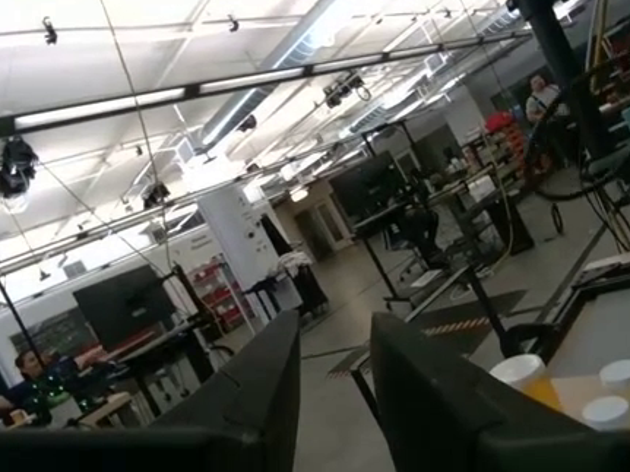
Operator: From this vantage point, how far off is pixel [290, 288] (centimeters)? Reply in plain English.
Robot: Estimated at 429cm.
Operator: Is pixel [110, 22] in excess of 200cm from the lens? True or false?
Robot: True
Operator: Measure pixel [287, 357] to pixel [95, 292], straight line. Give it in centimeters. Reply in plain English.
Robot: I'd say 297cm.
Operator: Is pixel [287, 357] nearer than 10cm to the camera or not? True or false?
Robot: True
